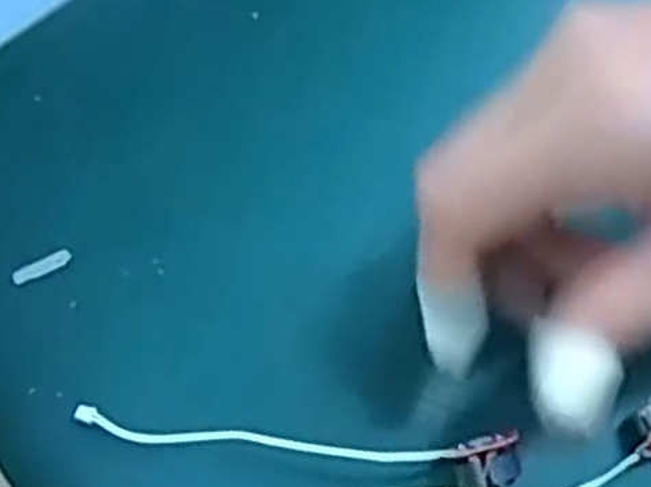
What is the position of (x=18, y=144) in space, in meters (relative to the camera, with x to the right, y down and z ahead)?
(-0.091, -0.029, 0.298)

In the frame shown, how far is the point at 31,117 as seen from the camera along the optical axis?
0.302 meters

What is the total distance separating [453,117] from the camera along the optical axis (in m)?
0.319

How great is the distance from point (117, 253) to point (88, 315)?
2.0 centimetres

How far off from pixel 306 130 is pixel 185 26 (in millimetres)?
50

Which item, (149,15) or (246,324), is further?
(149,15)

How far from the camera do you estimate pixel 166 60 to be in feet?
1.029

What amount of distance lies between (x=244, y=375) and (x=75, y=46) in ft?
0.378

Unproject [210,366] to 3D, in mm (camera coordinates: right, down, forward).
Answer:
(-31, 33, 277)

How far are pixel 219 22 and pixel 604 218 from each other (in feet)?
0.497

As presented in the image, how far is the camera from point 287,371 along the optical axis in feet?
0.908

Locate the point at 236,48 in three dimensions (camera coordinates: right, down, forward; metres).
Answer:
(-0.028, -0.060, 0.318)

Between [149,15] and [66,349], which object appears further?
[149,15]

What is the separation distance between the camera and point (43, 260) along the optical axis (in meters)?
0.287

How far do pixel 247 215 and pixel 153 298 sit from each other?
0.123 ft

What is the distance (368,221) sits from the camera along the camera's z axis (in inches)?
12.01

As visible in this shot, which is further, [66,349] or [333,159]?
[333,159]

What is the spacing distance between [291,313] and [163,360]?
0.125ft

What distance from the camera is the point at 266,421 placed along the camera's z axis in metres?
0.269

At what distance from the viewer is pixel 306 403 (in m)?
0.272

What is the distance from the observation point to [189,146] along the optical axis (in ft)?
1.007
